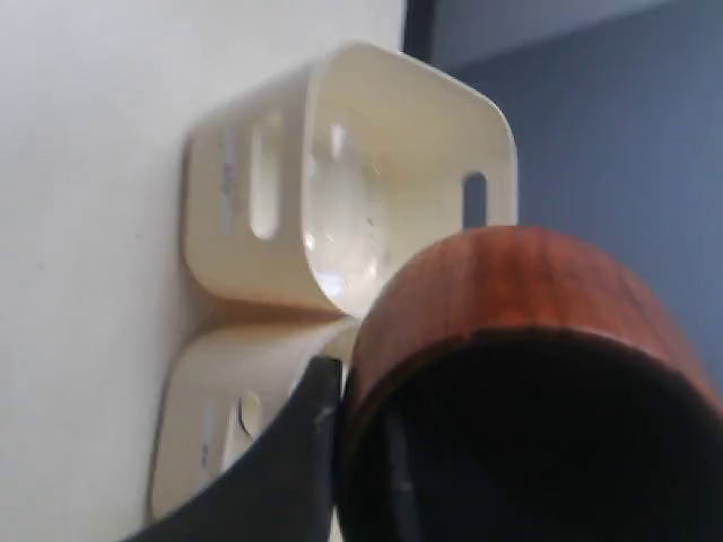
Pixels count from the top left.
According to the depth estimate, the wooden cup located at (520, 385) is 13.5cm from the camera.
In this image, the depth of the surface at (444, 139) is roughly 49.4cm.
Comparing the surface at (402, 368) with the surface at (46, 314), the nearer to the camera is the surface at (402, 368).
